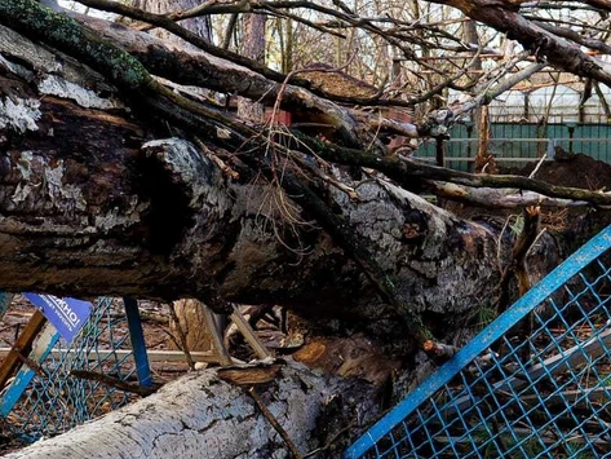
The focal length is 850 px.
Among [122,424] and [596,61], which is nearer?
[122,424]

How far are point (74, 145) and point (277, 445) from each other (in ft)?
3.65

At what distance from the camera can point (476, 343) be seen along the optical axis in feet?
8.09

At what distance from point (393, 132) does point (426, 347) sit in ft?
3.87

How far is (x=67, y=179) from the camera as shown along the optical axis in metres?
1.78

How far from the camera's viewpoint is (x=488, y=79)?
13.1ft

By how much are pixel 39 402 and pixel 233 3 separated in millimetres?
1955

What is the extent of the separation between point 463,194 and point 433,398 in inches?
31.3

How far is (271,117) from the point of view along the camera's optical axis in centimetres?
221

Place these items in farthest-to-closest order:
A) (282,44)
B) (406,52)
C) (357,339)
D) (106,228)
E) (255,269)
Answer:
1. (282,44)
2. (406,52)
3. (357,339)
4. (255,269)
5. (106,228)

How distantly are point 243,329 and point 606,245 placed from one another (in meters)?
1.72

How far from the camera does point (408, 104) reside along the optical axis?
2933 mm

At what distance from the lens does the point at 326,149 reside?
233 cm

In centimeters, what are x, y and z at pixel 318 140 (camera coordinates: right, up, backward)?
(4, 24, -234)

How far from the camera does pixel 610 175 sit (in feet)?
26.3

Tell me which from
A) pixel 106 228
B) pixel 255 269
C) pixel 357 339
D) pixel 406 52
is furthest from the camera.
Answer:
pixel 406 52

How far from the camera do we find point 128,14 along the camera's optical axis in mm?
2432

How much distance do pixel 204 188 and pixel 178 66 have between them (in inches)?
16.6

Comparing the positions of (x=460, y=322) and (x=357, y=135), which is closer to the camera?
(x=357, y=135)

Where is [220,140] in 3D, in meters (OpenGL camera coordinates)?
(-0.21, 0.22, -2.11)

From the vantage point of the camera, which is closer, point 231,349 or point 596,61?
point 596,61

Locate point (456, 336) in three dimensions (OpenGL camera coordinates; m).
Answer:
(0.59, -0.42, -3.29)

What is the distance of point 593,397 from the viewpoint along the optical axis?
11.7ft
